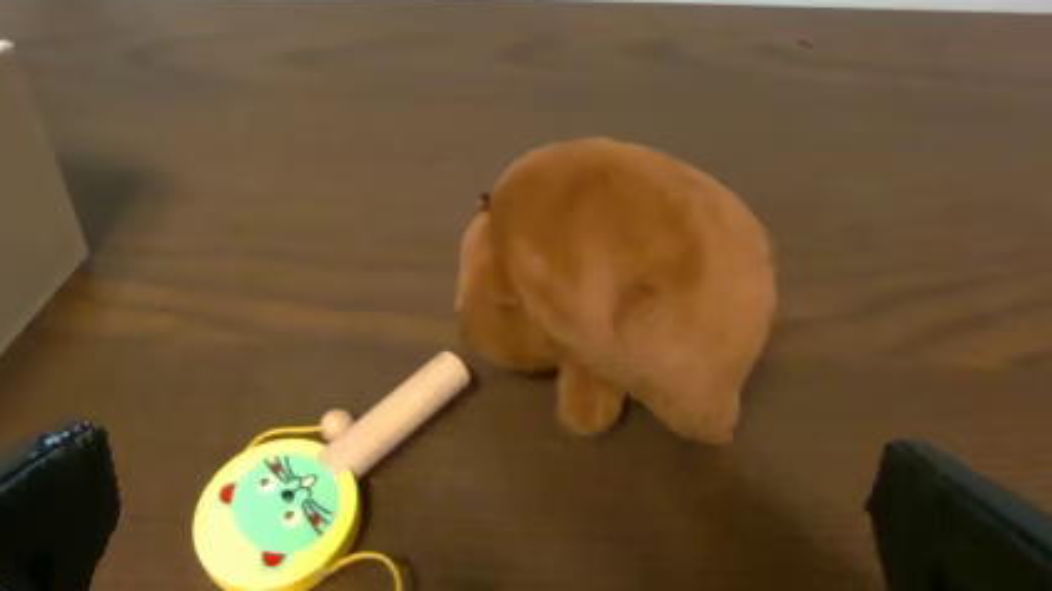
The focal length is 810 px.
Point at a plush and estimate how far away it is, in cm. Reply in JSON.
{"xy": [624, 283], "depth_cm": 24.5}
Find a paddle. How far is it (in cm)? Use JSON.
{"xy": [287, 507], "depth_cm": 24.2}
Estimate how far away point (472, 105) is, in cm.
46.1
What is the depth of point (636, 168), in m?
0.257
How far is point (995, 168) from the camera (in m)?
0.412
